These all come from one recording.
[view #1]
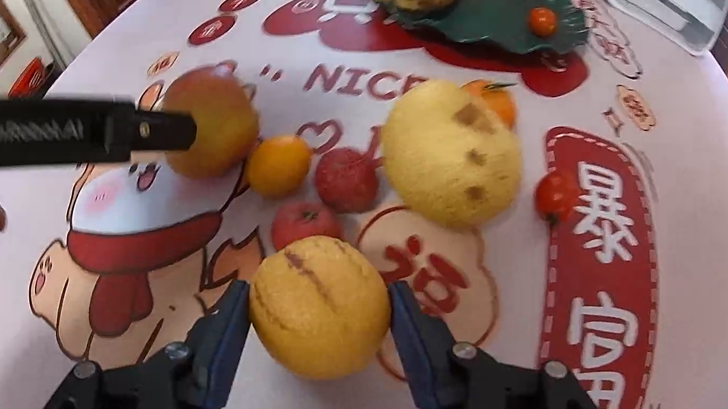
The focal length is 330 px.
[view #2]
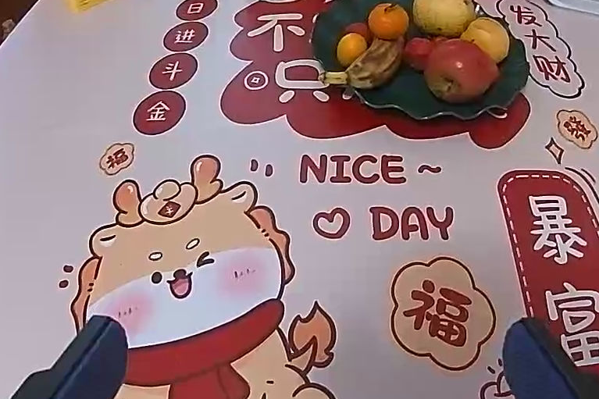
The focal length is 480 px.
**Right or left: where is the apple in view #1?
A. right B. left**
B.

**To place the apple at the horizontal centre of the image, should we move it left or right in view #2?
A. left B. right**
A.

